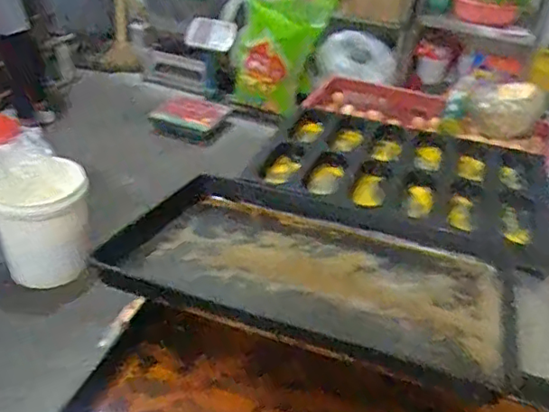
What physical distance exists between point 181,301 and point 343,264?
0.321m

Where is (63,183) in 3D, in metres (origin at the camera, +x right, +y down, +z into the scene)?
(-0.696, -0.073, 1.877)

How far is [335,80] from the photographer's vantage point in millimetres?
1783

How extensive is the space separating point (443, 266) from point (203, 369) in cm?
48.1

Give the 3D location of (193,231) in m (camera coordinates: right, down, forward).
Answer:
(-0.151, 0.048, 1.064)

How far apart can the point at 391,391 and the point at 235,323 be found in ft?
0.724

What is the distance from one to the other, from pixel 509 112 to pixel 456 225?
0.595 meters

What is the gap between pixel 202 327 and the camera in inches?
32.05

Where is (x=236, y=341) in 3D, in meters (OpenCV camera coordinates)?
(-0.055, 0.194, 0.817)

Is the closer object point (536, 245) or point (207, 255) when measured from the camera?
point (207, 255)

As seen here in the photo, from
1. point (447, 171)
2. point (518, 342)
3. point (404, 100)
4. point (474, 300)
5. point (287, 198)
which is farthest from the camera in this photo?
point (404, 100)

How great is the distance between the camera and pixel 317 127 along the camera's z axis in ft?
4.750

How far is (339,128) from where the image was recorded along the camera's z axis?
147.1 centimetres

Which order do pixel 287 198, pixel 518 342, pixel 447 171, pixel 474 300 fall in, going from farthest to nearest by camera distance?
pixel 447 171 > pixel 287 198 > pixel 474 300 > pixel 518 342

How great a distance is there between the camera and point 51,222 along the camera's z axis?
1966 mm

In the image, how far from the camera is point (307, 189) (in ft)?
3.891

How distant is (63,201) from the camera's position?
73.70 inches

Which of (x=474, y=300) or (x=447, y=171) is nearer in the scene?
(x=474, y=300)

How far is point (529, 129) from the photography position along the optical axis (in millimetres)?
1563

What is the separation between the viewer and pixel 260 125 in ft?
9.544

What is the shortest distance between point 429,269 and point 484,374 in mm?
271

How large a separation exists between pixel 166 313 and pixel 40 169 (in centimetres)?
117.6

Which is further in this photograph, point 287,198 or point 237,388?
point 287,198
